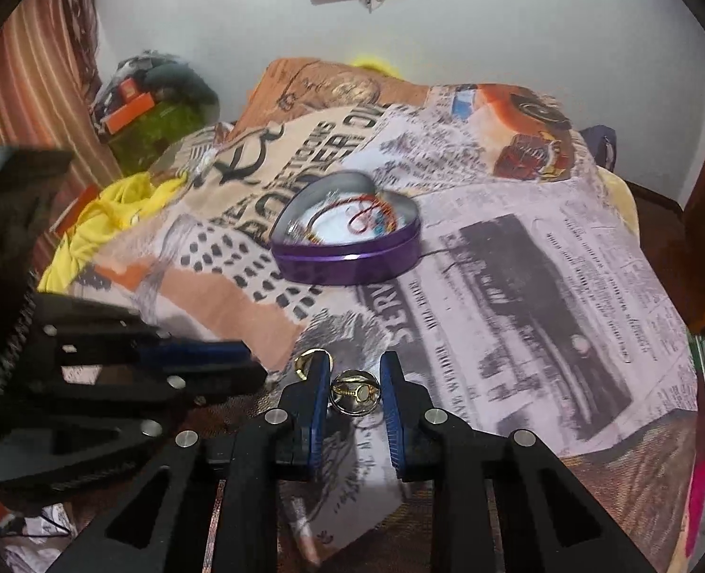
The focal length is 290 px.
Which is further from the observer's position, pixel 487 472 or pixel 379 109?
pixel 379 109

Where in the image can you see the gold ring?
(357, 391)

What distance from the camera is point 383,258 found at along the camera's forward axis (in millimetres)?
174

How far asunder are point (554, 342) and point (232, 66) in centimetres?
175.1

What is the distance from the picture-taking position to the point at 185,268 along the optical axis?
0.619ft

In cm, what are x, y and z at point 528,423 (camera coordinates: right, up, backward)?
(8.2, -6.3, -10.6)

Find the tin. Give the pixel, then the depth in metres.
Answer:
[345,264], 0.176 metres

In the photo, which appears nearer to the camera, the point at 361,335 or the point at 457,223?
the point at 361,335

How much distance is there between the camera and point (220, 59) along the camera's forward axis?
3.621 feet

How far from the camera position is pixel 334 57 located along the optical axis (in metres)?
1.066

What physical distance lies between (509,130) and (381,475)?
1.774ft

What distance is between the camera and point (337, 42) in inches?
39.38

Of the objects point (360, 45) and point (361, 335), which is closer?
point (361, 335)

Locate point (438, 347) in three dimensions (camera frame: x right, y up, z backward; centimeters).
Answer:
(4.4, -3.1, -14.4)

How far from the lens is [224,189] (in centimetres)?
26.4

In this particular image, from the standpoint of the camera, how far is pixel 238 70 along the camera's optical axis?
3.805 feet

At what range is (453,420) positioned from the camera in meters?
0.075

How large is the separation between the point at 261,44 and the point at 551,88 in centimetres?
141.3

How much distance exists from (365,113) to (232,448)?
0.381 m
